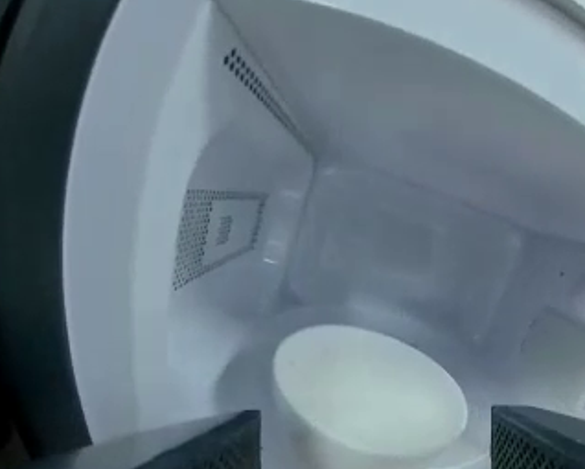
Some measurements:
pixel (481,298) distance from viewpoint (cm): 31.4
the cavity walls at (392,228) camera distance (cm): 33.5
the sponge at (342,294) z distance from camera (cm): not in view
